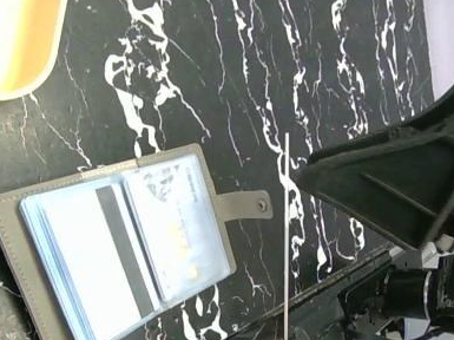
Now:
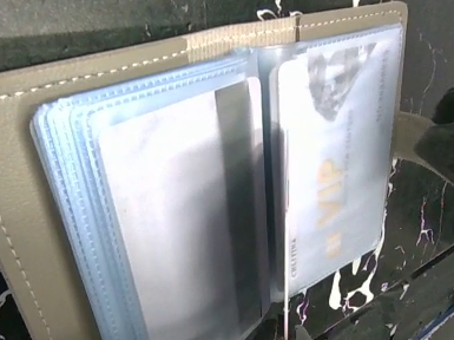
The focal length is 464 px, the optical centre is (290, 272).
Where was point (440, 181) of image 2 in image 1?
[254, 250]
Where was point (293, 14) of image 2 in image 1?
[99, 167]
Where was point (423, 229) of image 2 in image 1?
[255, 284]
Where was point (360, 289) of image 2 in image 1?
[211, 327]
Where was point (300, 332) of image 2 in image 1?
on the gripper
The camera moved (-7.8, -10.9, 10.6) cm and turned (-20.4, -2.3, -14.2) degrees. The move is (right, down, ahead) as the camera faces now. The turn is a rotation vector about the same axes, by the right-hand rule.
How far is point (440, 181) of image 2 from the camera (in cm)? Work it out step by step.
Match in image 1: (254, 250)
Lens distortion: small
Without the rotation = (254, 250) rotated by (20.4, 2.3, 14.2) degrees = (299, 69)
Shift in x = 299 − 440 = -141 px
Pixels from centre = 299 − 290 = 9 px
Depth = (focal length × move right − pixels from centre × move ahead) / shift = (464 × (-7.8) − 9 × 10.6) / (-141) = (-3619.2 − 95.4) / (-141) = -3714.6 / (-141) = 26.3 cm
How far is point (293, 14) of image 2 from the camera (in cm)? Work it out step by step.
Match in image 1: (99, 167)
Lens distortion: small
Without the rotation = (99, 167) rotated by (20.4, 2.3, 14.2) degrees = (147, -79)
Shift in x = 147 − 293 = -146 px
Pixels from centre = 147 − 290 = -143 px
Depth = (focal length × move right − pixels from centre × move ahead) / shift = (464 × (-7.8) − (-143) × 10.6) / (-146) = (-3619.2 − (-1515.8)) / (-146) = -2103.4 / (-146) = 14.4 cm
